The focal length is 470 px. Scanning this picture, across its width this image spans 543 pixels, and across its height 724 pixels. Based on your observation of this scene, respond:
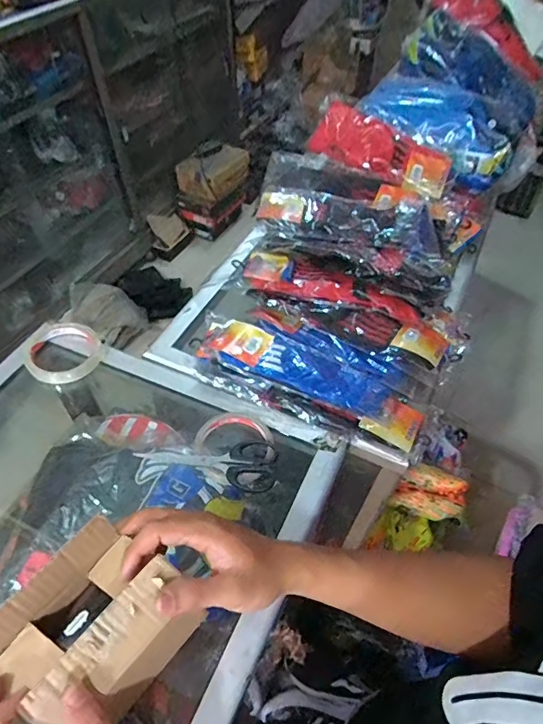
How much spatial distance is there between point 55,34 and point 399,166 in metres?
1.376

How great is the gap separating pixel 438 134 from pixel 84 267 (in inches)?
65.00

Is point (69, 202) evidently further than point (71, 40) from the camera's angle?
Yes

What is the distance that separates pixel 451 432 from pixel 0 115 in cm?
171.6

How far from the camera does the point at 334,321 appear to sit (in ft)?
2.072

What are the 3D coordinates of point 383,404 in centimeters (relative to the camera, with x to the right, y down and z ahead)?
(13.8, 5.4, 56.9)

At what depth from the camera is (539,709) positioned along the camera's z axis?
0.793ft

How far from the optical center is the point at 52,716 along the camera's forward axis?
0.291m

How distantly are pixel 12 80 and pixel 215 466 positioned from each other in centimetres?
165.1

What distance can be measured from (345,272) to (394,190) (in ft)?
0.800

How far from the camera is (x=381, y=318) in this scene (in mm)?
635

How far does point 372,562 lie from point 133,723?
1.061 feet

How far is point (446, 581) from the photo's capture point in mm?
399

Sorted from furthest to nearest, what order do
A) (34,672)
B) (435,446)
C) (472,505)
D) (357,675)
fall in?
1. (472,505)
2. (435,446)
3. (357,675)
4. (34,672)

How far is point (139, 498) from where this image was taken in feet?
1.837

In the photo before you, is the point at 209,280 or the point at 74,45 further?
the point at 74,45

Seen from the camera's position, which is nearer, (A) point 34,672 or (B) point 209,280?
(A) point 34,672

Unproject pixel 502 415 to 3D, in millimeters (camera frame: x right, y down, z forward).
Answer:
(937, 221, 1856)

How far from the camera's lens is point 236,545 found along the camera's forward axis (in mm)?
376

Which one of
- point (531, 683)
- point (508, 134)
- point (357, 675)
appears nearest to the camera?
point (531, 683)

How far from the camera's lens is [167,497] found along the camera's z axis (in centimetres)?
56.5

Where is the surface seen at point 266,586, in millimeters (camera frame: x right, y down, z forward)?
(-4, 186, 371)

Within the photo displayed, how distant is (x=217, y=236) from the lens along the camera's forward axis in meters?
2.558
